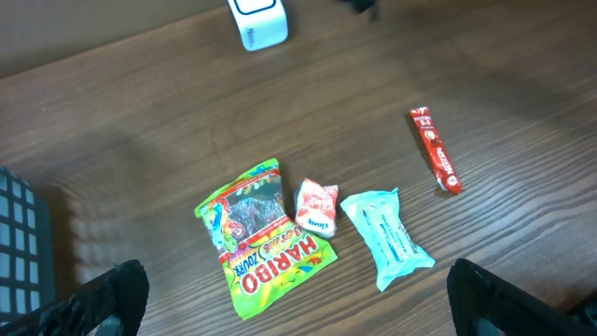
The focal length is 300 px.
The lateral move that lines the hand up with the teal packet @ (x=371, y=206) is 9.6 cm right.
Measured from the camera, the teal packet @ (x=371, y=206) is 40.3 cm away.
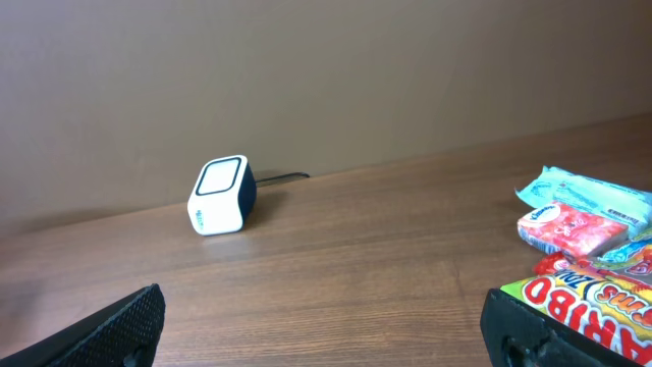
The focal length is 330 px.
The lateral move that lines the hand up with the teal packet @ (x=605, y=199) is 29.4 cm right.
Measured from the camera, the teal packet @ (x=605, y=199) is 34.2 cm away.
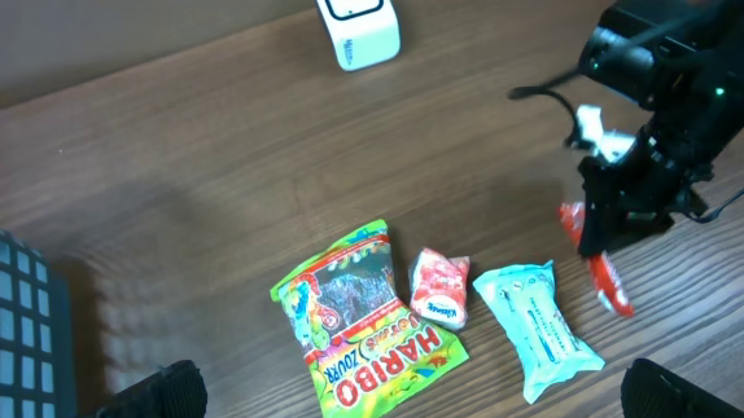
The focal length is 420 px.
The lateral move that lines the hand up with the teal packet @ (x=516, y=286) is 9.6 cm right.
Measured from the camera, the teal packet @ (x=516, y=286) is 40.4 cm away.
